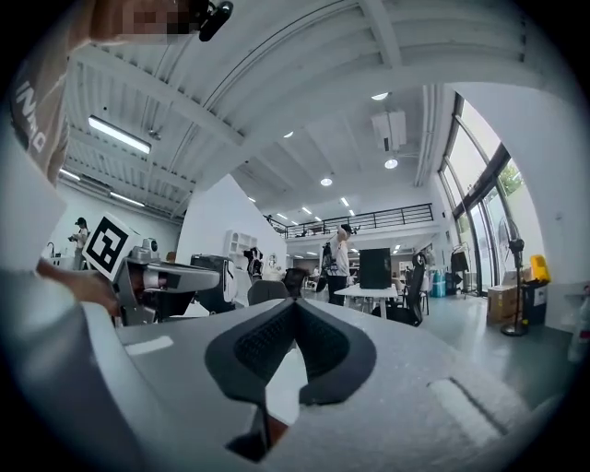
Question: Which has more distance from the camera: the point at (381,121) or the point at (217,127)?
Answer: The point at (381,121).

Question: Can you tell if the point at (412,176) is closer to the camera than the point at (236,153)?
Answer: No.

Question: I'd like to know the distance between the point at (355,182) and the point at (406,312). Give it in meters. Roughly is fine.
Answer: Approximately 6.1 meters.

Question: Between the point at (247,281) and the point at (406,312), which is nearer the lens?
Answer: The point at (406,312).

